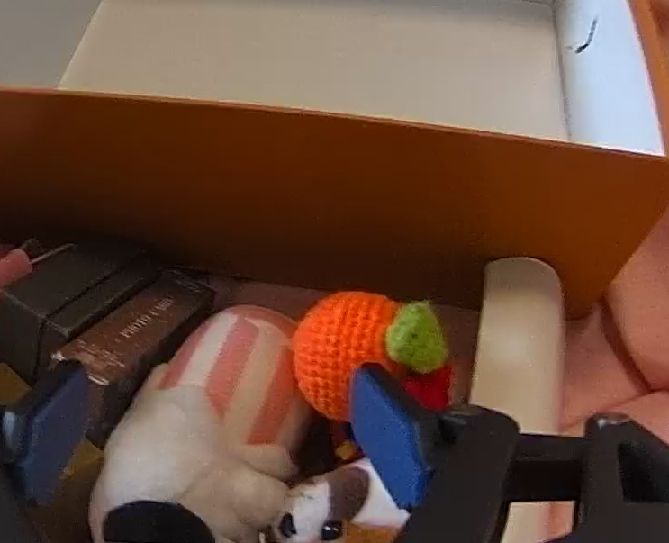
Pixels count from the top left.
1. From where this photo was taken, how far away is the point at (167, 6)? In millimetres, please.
396 millimeters
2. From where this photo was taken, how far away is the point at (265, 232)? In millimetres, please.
262 millimeters
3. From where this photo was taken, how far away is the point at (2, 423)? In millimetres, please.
89 millimeters
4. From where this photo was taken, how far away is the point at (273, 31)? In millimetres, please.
384 millimeters
